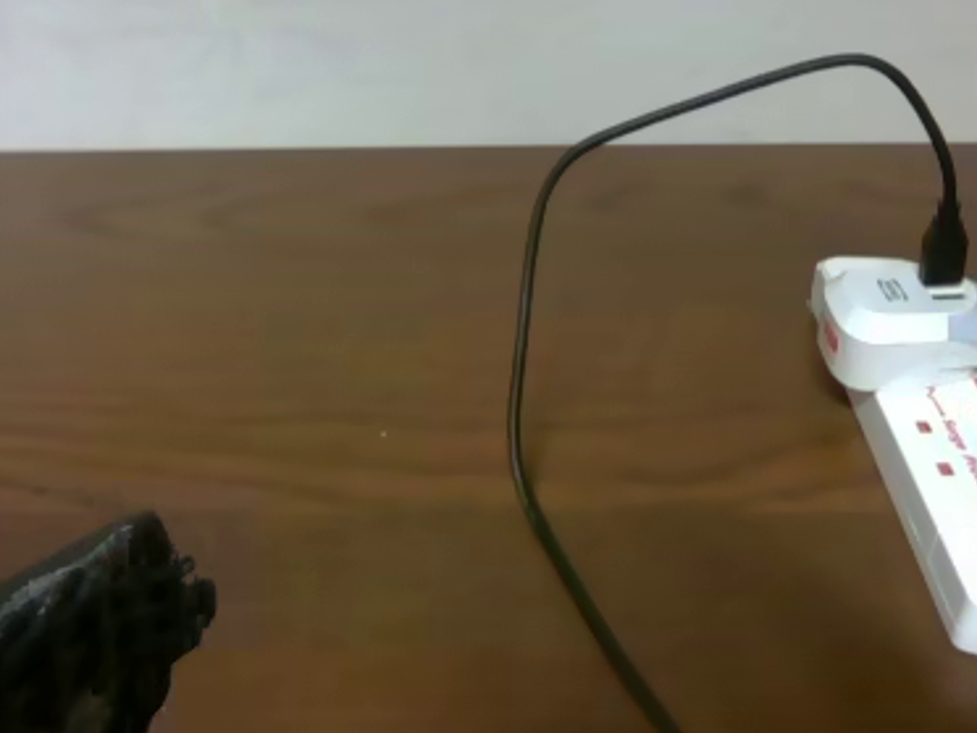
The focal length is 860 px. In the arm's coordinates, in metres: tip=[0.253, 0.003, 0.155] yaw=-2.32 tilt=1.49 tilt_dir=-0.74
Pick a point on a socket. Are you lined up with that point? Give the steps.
Socket: pixel (952, 453)
Spot straight below the gripper: below the picture
Offset right in the picture ≈ 0.124 m
Offset up in the picture ≈ 0.170 m
Picture right, in the arm's axes = (cos(yaw), sin(yaw)) = (cos(-2.32), sin(-2.32)) = (-0.681, -0.732)
Picture up, in the arm's axes = (-sin(yaw), cos(yaw)) = (0.732, -0.681)
Move = offset right * picture right + offset up * picture up = 0.124 * (-0.681, -0.732) + 0.170 * (0.732, -0.681) = (0.040, -0.207) m
Goal = tip + move = (0.253, 0.003) + (0.040, -0.207) = (0.293, -0.204) m
Length of the move = sqrt(0.040^2 + (-0.207)^2) = 0.211 m
Lined up (within 0.02 m)? 0.211 >= 0.02, so no
